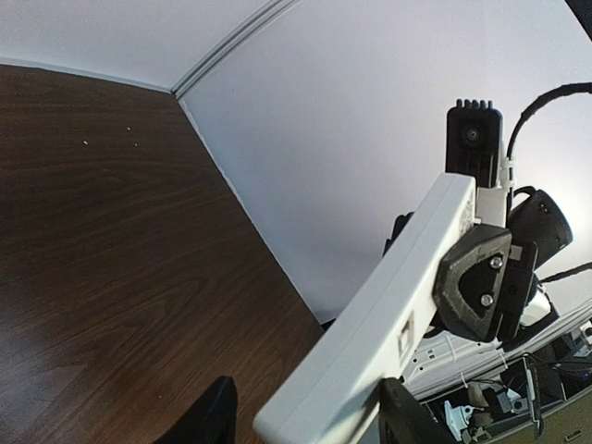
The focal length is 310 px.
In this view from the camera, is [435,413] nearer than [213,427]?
No

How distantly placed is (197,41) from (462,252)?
0.72 meters

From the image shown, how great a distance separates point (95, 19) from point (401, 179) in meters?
0.67

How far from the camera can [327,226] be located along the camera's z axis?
698 millimetres

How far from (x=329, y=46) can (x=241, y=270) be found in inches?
20.46

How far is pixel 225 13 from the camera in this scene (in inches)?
22.00

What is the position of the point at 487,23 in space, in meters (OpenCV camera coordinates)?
(0.412, -0.469, 0.511)

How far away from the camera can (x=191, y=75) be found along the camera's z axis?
68.3cm

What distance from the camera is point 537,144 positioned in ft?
1.73

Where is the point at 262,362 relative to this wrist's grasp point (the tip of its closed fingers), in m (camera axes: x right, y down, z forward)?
(-0.067, 0.152, 0.366)

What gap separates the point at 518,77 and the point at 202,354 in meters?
0.80

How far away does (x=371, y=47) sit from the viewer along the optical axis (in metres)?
0.59

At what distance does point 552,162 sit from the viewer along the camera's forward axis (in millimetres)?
523

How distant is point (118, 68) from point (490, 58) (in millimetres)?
788

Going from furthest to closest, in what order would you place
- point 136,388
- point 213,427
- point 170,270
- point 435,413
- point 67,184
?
point 435,413 > point 170,270 > point 67,184 > point 136,388 > point 213,427

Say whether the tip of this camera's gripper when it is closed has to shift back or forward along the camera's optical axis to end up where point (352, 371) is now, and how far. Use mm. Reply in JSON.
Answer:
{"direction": "back", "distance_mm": 17}

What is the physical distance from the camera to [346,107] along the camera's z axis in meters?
0.64

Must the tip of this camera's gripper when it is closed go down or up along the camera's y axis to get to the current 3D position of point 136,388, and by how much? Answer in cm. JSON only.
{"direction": "down", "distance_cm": 11.1}

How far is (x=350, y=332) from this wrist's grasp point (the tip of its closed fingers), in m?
0.03

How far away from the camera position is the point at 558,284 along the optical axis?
22.09 inches

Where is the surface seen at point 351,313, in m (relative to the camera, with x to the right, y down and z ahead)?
(0.014, 0.024, 0.090)

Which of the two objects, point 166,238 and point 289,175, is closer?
point 166,238

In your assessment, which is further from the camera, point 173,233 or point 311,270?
point 311,270

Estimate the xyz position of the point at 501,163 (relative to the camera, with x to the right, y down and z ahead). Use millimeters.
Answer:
(122, -42, 163)

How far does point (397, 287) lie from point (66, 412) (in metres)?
0.29

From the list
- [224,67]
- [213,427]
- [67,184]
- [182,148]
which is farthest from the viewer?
[224,67]

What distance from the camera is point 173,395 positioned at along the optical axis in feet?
0.98
